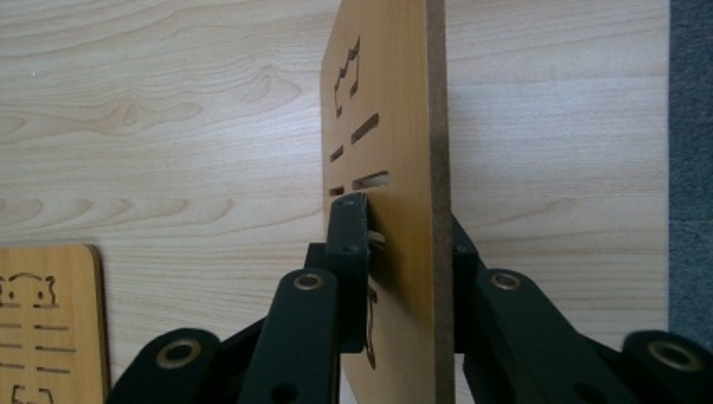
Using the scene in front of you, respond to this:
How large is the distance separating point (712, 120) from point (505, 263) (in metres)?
0.71

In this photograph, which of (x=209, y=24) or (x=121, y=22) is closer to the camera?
(x=209, y=24)

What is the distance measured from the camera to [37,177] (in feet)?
0.89

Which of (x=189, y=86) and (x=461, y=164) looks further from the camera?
(x=189, y=86)

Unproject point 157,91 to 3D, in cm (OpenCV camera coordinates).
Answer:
(-12.8, -7.1, 23.5)

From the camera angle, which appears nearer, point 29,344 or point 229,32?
point 229,32

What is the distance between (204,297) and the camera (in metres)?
0.22

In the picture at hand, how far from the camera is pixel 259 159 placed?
0.693 feet

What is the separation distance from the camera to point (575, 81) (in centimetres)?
16.1

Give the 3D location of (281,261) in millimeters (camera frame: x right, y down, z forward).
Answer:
(-42, 34, 207)

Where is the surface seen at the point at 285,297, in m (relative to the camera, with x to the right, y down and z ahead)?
(-0.013, 0.017, 0.066)

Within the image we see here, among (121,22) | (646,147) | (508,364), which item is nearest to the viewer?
(508,364)

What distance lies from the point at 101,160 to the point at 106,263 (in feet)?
0.23

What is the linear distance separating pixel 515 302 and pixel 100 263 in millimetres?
278

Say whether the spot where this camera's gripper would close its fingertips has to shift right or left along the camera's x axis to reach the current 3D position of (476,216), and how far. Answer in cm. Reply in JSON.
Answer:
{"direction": "right", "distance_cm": 4.9}

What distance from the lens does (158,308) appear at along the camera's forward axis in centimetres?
23.6

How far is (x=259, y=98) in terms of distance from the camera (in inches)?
8.32

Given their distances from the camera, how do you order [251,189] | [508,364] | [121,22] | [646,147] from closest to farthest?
[508,364] → [646,147] → [251,189] → [121,22]

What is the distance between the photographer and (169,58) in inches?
9.11

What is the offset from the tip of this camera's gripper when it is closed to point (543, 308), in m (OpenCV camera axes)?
(0.024, 0.012, -0.050)

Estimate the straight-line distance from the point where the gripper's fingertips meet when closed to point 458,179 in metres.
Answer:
0.08

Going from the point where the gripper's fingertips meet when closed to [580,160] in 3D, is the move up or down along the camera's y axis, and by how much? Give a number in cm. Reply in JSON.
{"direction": "up", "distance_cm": 2.5}

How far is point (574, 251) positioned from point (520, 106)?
0.07 metres

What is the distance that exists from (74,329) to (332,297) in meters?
0.27

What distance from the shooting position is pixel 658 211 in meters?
0.15

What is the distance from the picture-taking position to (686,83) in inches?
24.61

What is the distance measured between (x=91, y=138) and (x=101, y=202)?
4.6cm
